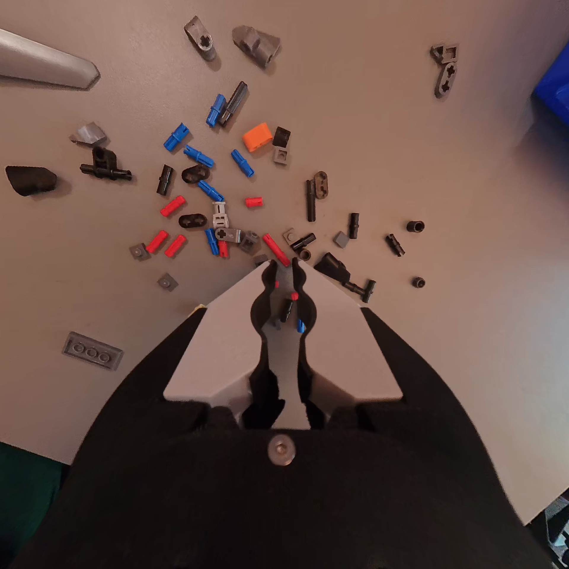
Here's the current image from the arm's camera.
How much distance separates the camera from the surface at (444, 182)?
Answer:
Roughly 15.3 cm.
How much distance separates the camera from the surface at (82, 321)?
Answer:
Roughly 15.3 cm.
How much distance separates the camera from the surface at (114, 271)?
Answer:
Roughly 14.7 cm.
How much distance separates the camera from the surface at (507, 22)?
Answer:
Roughly 13.2 cm.
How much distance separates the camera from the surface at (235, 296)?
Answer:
Roughly 10.0 cm.
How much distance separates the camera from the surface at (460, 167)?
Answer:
Roughly 15.1 cm.
